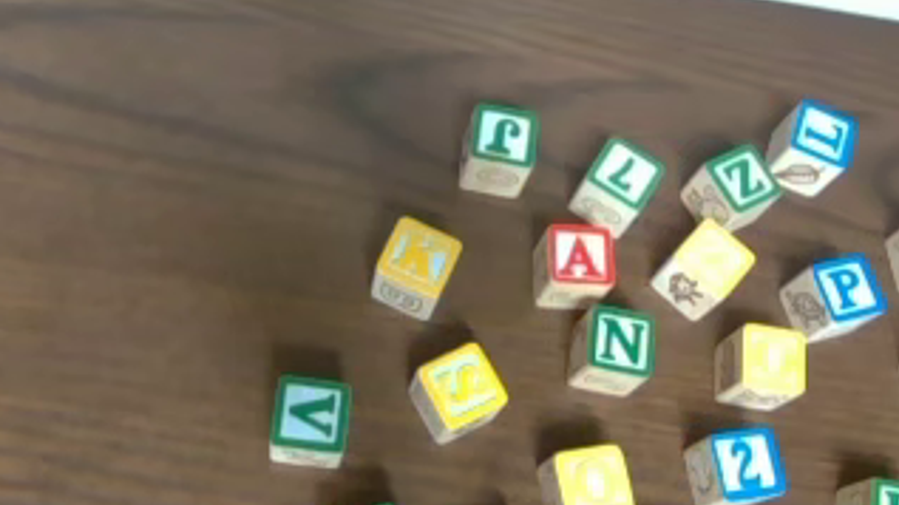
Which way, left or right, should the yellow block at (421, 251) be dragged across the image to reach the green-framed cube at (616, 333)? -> Right
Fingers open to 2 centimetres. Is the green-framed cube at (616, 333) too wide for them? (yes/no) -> Yes
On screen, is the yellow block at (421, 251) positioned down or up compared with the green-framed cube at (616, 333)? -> Up
